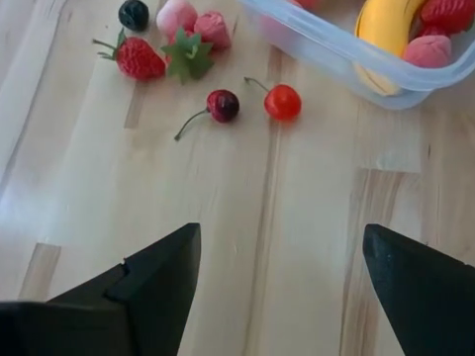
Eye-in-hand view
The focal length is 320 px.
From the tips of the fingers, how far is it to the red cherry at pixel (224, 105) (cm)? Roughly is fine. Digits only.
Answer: 14
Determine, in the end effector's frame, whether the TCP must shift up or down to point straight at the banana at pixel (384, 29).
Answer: up
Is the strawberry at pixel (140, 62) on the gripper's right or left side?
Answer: left
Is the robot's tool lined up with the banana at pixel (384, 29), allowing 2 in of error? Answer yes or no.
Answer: no
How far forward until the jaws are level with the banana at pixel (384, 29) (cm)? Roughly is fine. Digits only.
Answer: 13
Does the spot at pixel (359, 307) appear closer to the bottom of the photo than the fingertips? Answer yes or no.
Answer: yes
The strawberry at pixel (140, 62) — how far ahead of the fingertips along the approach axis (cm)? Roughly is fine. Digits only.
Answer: 16
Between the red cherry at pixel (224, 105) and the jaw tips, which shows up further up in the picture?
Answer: the red cherry at pixel (224, 105)
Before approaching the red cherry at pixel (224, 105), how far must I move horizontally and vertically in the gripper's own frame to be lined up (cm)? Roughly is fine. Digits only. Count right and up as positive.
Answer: -3, 3
